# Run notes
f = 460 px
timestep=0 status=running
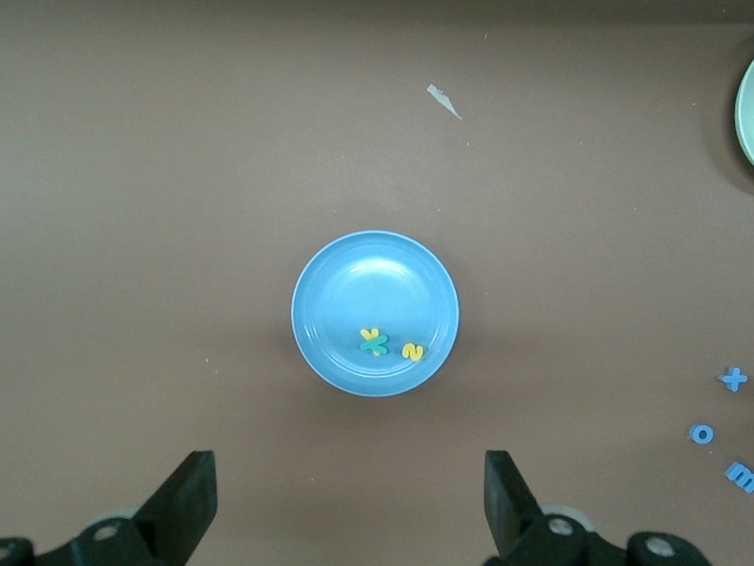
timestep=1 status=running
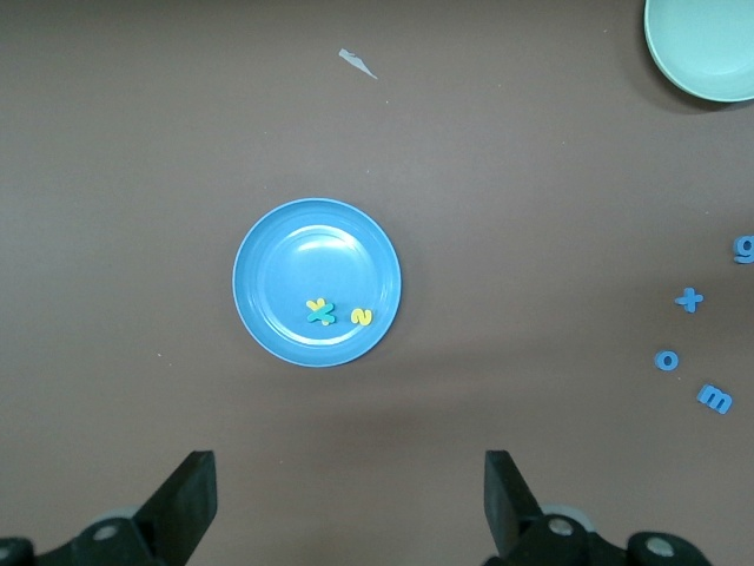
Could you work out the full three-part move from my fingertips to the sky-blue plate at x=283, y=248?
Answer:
Left 107mm / up 76mm / forward 391mm
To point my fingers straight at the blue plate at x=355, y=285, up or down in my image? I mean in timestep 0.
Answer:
Up
